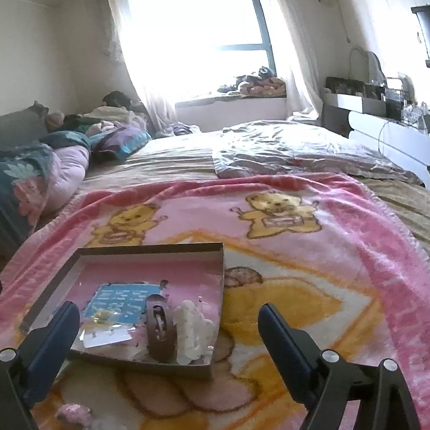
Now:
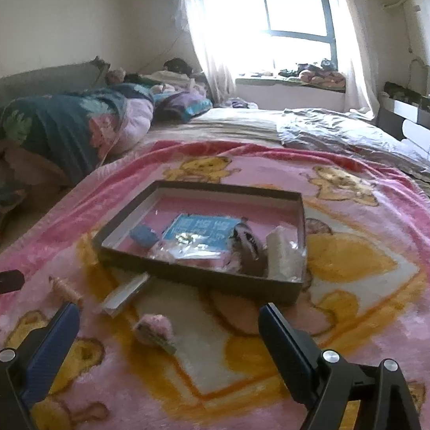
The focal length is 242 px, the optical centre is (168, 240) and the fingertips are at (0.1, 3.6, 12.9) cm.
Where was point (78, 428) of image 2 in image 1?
out of view
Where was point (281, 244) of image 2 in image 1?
[188, 322]
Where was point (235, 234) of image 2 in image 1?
[146, 310]
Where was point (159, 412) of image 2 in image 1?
out of view
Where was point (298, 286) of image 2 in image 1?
[206, 367]
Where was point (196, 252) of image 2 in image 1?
[107, 336]
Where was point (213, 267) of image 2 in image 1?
[123, 351]
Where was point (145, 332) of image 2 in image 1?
[63, 421]
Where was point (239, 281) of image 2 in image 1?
[145, 367]
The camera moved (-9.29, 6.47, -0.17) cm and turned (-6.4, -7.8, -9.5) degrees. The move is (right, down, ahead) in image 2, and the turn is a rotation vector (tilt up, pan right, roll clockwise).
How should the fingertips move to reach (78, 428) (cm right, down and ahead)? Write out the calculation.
Match in image 1: out of view, so can't triangulate
Depth by eye ≈ 16.6 cm
Right of the camera ≈ -8.5 cm
Down from the camera ≈ 17.8 cm
From the fingertips = (right, down, depth) - fingertips = (-8.5, 17.8, 16.6) - (0.1, 3.6, 12.9) = (-8.6, 14.2, 3.7) cm
Would closing now pinch that exact spot? no
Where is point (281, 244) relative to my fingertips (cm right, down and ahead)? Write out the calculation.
Match in image 1: (188, 322)
Lens distortion: too large to triangulate
Depth by eye ≈ 27.4 cm
Right of the camera ≈ 13.9 cm
Down from the camera ≈ 0.5 cm
From the fingertips = (right, down, depth) - fingertips = (13.9, 0.5, 27.4) - (0.1, 3.6, 12.9) = (13.8, -3.1, 14.5) cm
Would closing now pinch that exact spot? no
